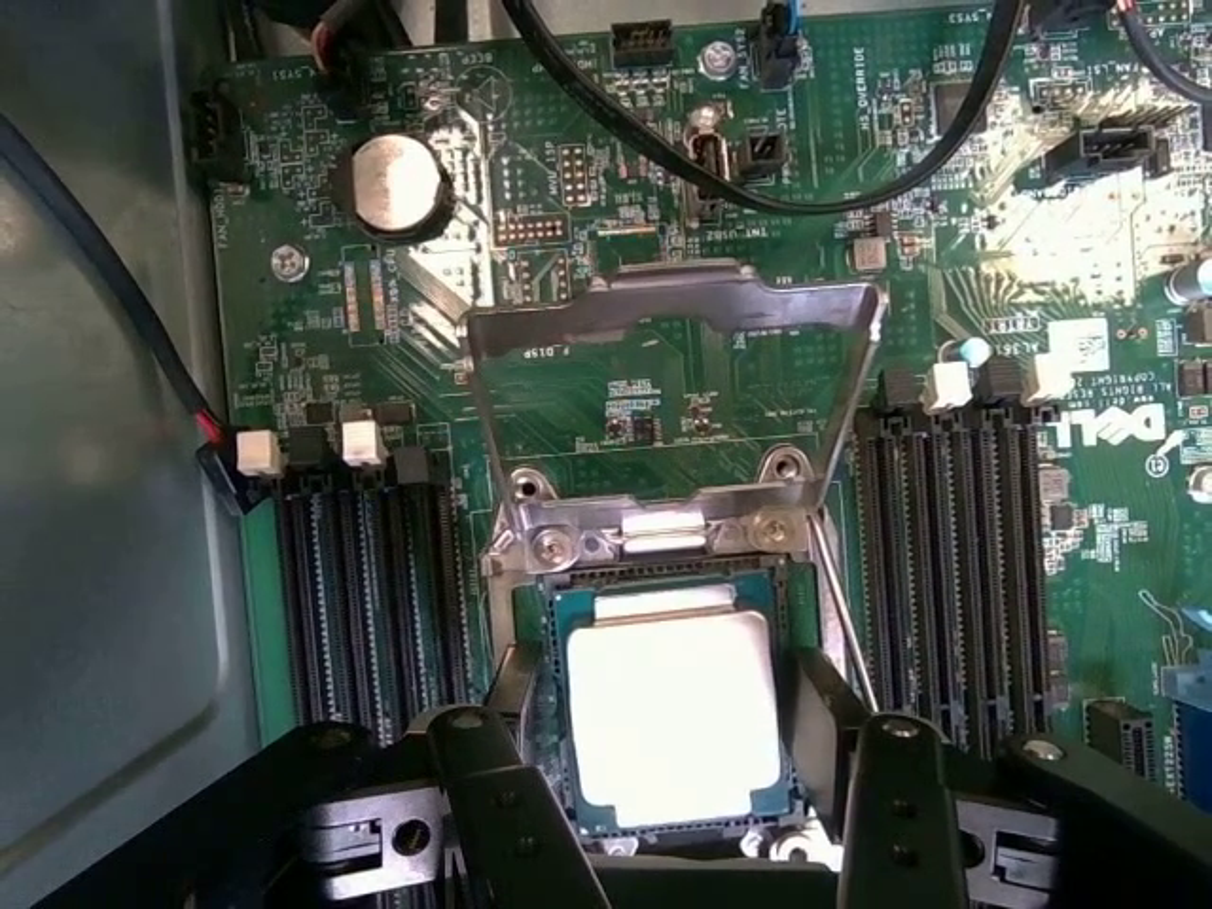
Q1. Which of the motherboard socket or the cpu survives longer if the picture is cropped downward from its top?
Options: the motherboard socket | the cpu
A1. the cpu

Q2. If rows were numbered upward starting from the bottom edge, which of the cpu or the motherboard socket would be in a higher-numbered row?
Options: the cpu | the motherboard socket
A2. the motherboard socket

